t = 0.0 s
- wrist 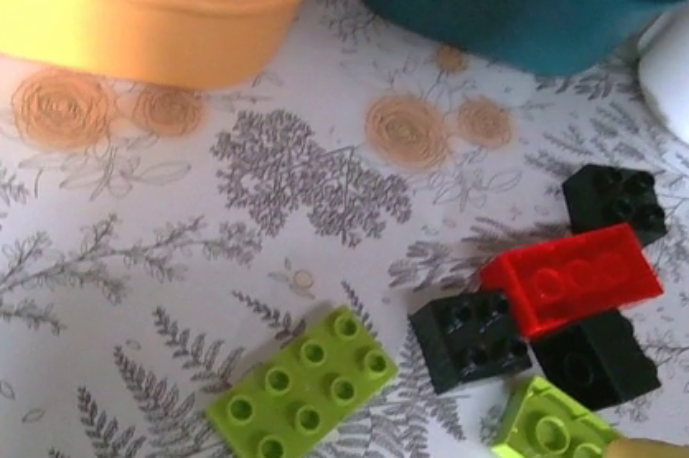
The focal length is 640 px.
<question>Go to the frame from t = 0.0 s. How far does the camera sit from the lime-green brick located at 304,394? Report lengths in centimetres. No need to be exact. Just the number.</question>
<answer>22</answer>
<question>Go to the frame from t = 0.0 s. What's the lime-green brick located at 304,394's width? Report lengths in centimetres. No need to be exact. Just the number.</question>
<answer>3</answer>
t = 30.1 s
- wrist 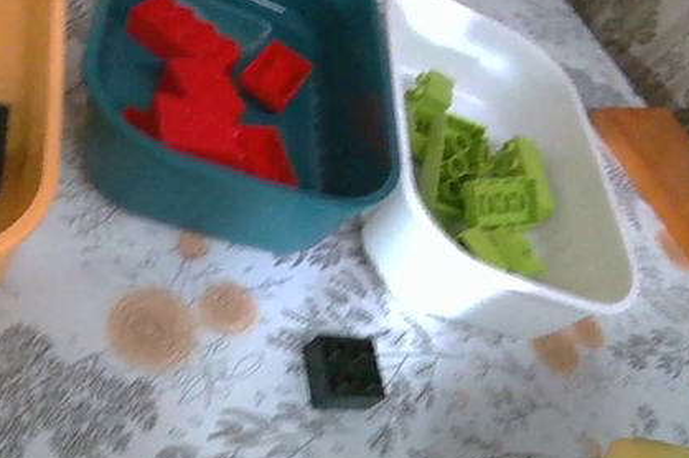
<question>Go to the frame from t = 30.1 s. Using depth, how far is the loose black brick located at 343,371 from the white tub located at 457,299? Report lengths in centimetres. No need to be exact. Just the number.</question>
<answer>9</answer>
